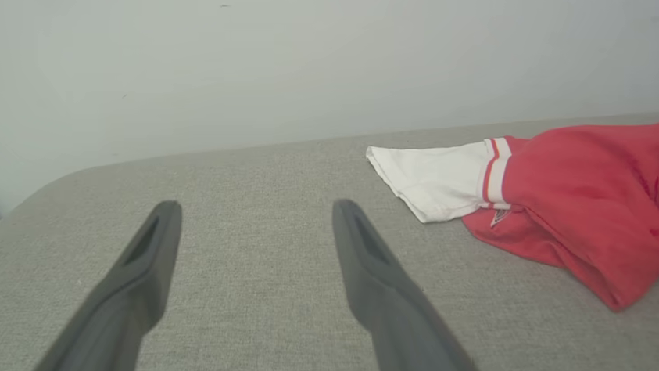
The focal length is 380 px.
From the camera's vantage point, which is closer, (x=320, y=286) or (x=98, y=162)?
(x=320, y=286)

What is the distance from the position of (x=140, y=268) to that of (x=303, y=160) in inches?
14.14

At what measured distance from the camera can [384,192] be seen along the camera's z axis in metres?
0.354

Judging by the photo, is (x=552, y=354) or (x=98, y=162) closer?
(x=552, y=354)

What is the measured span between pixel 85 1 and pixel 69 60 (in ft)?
0.358

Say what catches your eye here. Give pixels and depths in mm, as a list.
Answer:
- garment (601, 197): 282 mm

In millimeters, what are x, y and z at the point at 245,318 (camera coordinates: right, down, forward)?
(-55, 86, 240)

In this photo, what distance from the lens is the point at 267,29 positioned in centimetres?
59.7

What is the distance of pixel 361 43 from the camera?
0.619 m

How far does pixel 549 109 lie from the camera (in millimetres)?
694

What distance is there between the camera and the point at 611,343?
8.64 inches

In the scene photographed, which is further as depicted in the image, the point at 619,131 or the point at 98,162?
the point at 98,162

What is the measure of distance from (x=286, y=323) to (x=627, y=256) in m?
0.198

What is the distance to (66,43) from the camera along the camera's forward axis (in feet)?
1.905

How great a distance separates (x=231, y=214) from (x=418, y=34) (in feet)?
1.455

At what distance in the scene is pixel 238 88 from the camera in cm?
64.0

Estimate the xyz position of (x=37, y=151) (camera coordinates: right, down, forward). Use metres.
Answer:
(-0.584, -0.069, 0.677)

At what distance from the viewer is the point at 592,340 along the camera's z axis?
22.2 centimetres
